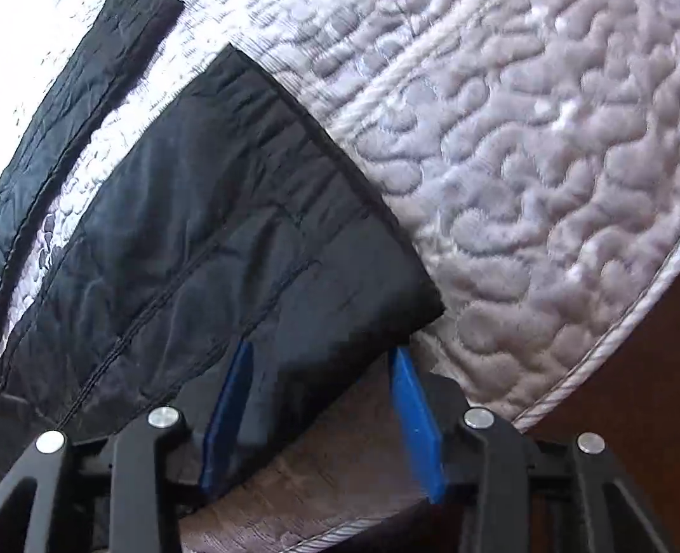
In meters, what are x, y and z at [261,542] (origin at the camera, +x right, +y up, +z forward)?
(-0.041, -0.149, 0.179)

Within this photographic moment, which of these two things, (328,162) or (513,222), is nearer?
(513,222)

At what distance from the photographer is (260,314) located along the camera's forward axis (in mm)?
177

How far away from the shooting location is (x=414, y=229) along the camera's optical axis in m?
0.169

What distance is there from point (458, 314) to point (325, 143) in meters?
0.098

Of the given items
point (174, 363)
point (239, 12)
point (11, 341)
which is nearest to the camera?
point (174, 363)

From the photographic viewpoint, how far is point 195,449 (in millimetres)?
73

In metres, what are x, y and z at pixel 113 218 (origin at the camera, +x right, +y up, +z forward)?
(-0.152, 0.037, 0.230)

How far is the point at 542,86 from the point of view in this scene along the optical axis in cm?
15.3

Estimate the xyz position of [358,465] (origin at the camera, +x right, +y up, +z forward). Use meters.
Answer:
(0.009, -0.089, 0.169)

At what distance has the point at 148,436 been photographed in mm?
72

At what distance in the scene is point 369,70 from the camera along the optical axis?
0.619 feet

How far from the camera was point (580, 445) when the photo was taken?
0.231 ft

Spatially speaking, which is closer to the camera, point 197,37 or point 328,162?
point 328,162

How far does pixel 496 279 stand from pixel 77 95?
40.3cm

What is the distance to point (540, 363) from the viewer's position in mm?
148

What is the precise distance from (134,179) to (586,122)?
265 mm

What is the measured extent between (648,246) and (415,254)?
111 mm

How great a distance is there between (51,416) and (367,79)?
336 mm

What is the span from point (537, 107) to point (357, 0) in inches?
5.08

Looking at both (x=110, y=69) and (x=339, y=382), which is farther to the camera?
(x=110, y=69)

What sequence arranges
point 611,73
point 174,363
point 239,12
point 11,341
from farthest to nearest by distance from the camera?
1. point 11,341
2. point 239,12
3. point 174,363
4. point 611,73

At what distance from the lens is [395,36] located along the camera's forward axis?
18.6 cm
